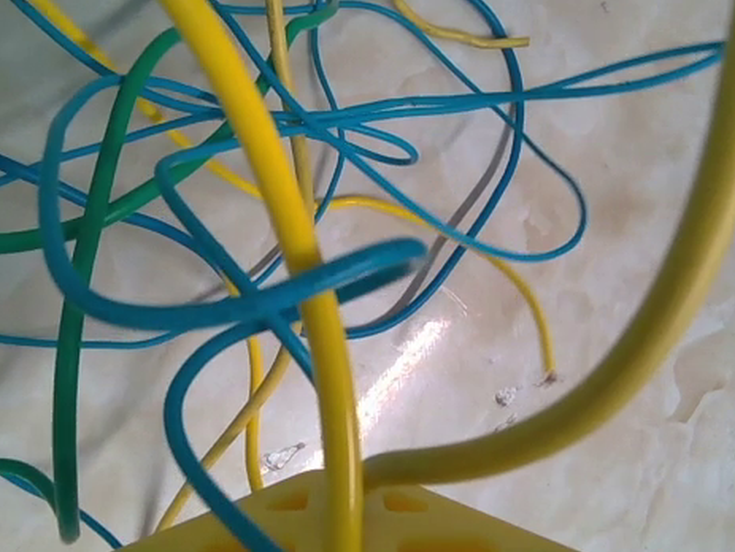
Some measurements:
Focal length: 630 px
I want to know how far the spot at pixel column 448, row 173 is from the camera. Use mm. 205
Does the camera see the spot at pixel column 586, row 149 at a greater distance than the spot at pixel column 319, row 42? yes
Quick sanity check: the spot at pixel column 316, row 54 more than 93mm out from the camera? yes
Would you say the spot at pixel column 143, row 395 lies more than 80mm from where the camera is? yes
